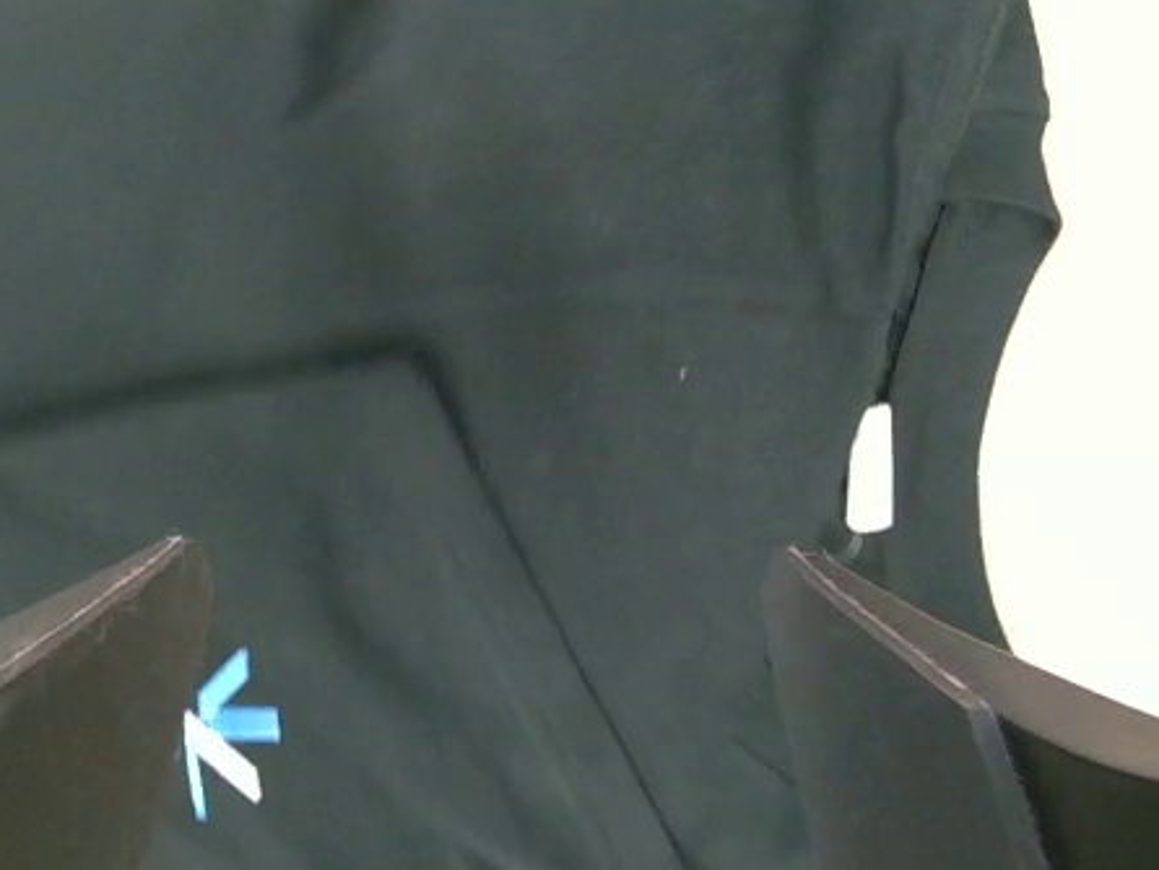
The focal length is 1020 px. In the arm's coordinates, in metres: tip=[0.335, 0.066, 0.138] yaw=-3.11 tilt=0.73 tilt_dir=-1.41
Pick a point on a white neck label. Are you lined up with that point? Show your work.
White neck label: at (869, 466)
Spot straight below the gripper: (540, 449)
Gap right in the picture ≈ 0.086 m
Gap up in the picture ≈ -0.003 m
Picture right, in the arm's axes = (cos(yaw), sin(yaw)) = (cos(-3.11), sin(-3.11)) = (-1.000, -0.032)
Picture up, in the arm's axes = (-sin(yaw), cos(yaw)) = (0.032, -1.000)
Move = gap right * picture right + gap up * picture up = 0.086 * (-1.000, -0.032) + (-0.003) * (0.032, -1.000) = (-0.086, 0.000) m
Target = tip + move = (0.335, 0.066) + (-0.086, 0.000) = (0.249, 0.066) m
Distance to move = sqrt((-0.086)^2 + 0.000^2) = 0.086 m
Lined up (within 0.02 m)? 0.086 >= 0.02, so no
